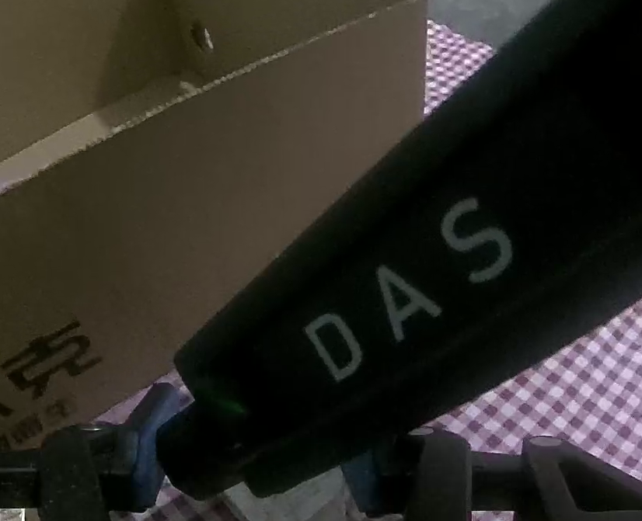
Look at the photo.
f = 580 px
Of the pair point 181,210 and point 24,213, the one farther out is point 181,210.
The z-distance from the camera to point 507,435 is 19.6 centimetres.
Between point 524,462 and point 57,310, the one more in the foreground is point 524,462.
